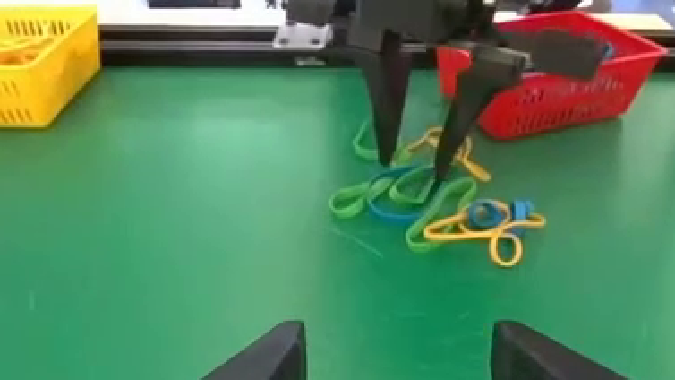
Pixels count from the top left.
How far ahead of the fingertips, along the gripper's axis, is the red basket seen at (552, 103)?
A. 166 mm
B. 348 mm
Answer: B
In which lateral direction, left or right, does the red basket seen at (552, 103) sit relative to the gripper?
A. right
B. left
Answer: A
